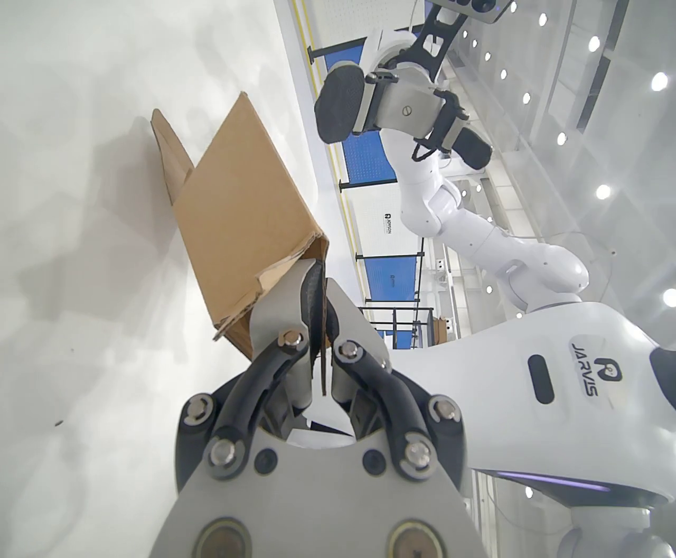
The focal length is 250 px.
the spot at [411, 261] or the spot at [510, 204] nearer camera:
The spot at [411, 261]
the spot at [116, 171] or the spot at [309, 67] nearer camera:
The spot at [116, 171]
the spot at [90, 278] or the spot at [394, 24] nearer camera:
The spot at [90, 278]
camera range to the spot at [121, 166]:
0.18m
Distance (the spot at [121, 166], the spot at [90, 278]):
0.08m
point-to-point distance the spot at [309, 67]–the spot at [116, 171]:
3.01m
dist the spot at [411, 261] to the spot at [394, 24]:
2.73m
